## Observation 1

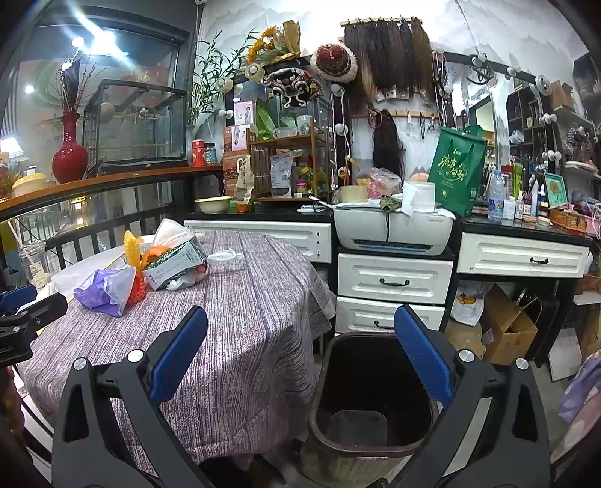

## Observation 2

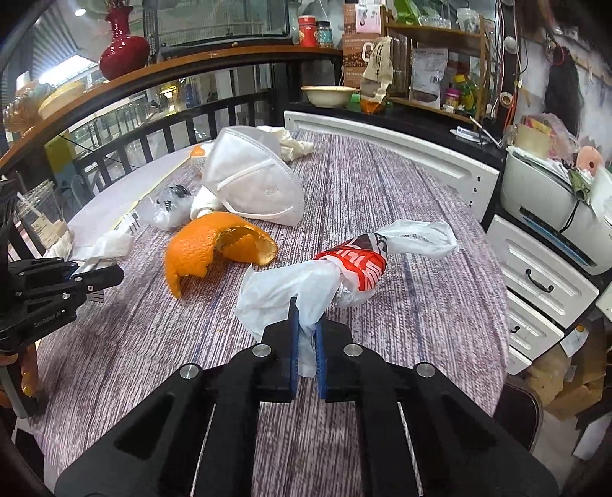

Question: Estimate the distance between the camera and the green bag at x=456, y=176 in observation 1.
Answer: The depth of the green bag at x=456, y=176 in observation 1 is 675 mm.

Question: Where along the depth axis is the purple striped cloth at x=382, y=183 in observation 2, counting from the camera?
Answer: The purple striped cloth at x=382, y=183 in observation 2 appears at a camera distance of 334 mm.

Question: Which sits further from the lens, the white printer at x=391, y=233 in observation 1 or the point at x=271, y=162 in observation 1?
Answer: For the point at x=271, y=162 in observation 1 versus the white printer at x=391, y=233 in observation 1, the deeper object is the point at x=271, y=162 in observation 1.

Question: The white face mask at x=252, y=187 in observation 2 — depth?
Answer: The white face mask at x=252, y=187 in observation 2 has a depth from the camera of 219 mm.

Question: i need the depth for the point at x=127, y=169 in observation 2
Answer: The point at x=127, y=169 in observation 2 sits 979 mm from the camera.

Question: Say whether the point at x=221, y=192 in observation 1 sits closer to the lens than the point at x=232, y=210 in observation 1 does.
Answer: no

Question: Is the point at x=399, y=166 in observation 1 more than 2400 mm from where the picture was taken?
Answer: no

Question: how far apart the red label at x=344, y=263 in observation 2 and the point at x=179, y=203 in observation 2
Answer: A straight line from the red label at x=344, y=263 in observation 2 to the point at x=179, y=203 in observation 2 would be 217 mm long.

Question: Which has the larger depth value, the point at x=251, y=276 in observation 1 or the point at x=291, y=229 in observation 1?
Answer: Between the point at x=251, y=276 in observation 1 and the point at x=291, y=229 in observation 1, the more distant from the lens is the point at x=291, y=229 in observation 1.

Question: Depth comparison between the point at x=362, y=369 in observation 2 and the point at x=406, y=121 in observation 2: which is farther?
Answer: Between the point at x=362, y=369 in observation 2 and the point at x=406, y=121 in observation 2, the object deeper in the scene is the point at x=406, y=121 in observation 2.

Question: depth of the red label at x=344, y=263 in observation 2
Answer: The range from the camera to the red label at x=344, y=263 in observation 2 is 119 mm.

